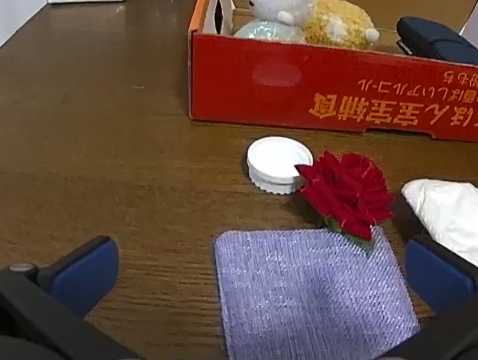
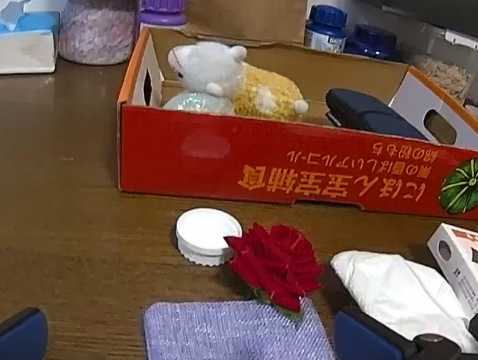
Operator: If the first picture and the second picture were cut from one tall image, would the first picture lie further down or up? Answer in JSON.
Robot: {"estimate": "down"}
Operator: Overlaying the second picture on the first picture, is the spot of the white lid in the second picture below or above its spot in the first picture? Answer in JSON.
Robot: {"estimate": "below"}
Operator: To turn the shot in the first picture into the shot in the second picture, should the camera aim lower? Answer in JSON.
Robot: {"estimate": "no"}
